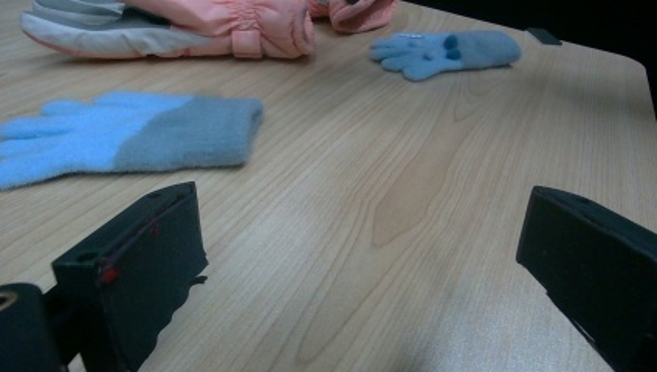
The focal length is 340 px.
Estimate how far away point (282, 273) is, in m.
0.14
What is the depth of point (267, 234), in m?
0.15
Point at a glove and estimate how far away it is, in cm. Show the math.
Pixel: (423, 55)
Endpoints: (372, 57), (521, 54)
Span in the image = sqrt((521 - 372)**2 + (57 - 54)**2) = 149 px
True span ~ 13.6 cm
Distance = focal length * true span / span in the image = 340 * 13.6 / 149 = 31.0 cm
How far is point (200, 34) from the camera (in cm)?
25.0
